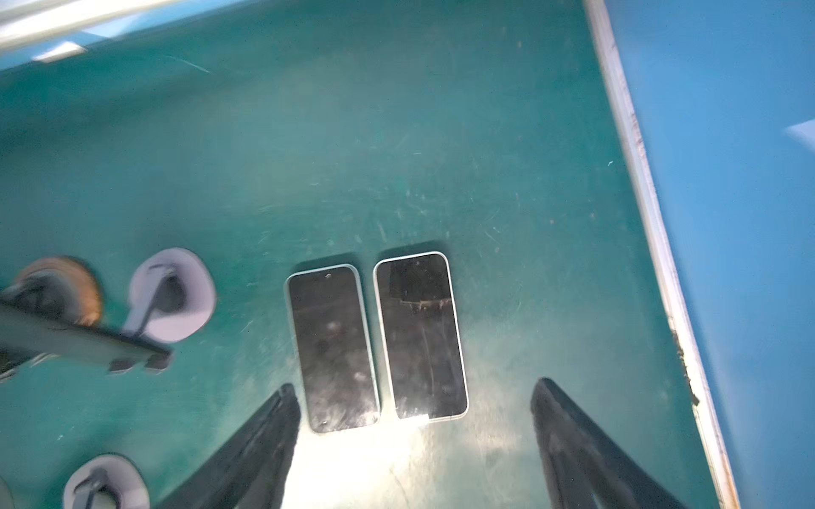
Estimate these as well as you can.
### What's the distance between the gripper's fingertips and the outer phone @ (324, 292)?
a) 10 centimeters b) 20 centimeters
b) 20 centimeters

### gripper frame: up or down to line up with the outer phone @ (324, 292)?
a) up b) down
b) down

